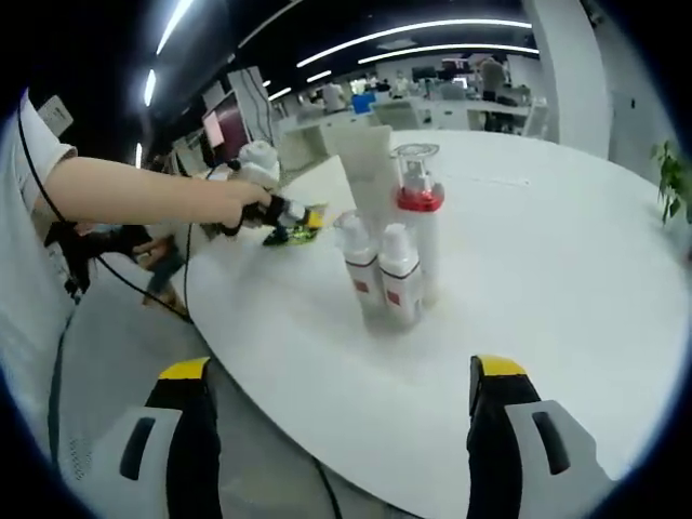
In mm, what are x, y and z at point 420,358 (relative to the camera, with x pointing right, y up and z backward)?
(76, -96, -201)

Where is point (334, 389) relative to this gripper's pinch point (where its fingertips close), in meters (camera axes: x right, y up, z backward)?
(-0.019, -0.071, -0.072)

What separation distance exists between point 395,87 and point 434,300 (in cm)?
536.1

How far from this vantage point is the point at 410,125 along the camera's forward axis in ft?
5.471

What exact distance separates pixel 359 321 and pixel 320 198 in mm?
390

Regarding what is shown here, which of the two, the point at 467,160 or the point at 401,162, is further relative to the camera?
the point at 467,160

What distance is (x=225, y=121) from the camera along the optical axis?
0.588 meters

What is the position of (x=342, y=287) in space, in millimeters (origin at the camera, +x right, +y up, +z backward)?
(0, -36, -307)

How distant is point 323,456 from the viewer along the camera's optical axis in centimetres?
14.6

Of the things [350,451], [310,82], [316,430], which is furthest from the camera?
[310,82]

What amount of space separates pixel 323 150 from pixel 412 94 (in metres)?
2.761

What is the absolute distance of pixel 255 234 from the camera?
1.699 feet

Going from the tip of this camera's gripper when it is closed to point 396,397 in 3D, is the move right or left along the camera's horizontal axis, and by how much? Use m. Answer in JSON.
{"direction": "right", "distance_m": 0.038}

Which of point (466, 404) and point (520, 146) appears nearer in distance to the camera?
point (466, 404)

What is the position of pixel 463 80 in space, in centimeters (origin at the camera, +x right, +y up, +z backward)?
(218.4, 325.2, -273.7)

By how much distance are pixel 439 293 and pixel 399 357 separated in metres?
0.092

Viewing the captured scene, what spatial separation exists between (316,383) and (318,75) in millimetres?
5527

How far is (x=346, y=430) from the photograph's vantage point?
163mm

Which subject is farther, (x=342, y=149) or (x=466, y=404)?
(x=342, y=149)

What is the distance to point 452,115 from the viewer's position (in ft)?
5.646

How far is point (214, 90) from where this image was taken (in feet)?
9.463

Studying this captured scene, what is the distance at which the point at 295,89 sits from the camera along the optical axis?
154.86 inches

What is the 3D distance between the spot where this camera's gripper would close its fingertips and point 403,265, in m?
0.080

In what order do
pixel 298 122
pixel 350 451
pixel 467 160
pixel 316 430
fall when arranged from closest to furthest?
pixel 350 451
pixel 316 430
pixel 467 160
pixel 298 122

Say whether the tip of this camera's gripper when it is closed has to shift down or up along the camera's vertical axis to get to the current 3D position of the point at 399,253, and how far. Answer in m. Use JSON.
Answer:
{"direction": "up", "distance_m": 0.061}

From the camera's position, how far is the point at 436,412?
15.4 centimetres

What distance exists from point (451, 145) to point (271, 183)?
0.669 metres
